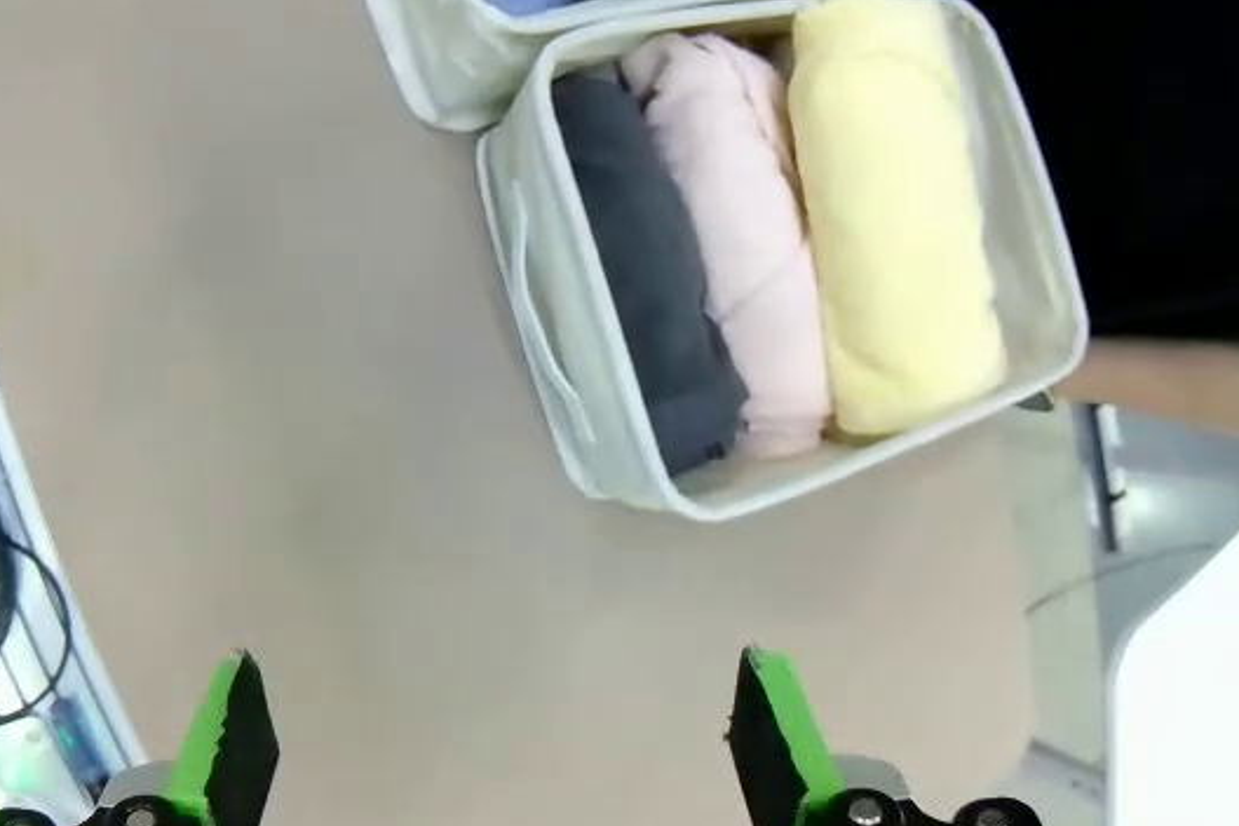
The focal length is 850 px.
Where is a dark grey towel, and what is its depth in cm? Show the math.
Pixel: (637, 214)
Opposite edges: (596, 79), (714, 457)
Size in the image = √((714 − 596)² + (457 − 79)²) = 396 px
Actual size ≈ 20.2 cm
Depth = focal length × actual size ÷ size in the image = 850 × 20.2 ÷ 396 = 43.4 cm
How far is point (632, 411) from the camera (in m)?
0.341
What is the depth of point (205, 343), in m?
0.436
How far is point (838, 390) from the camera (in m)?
0.421
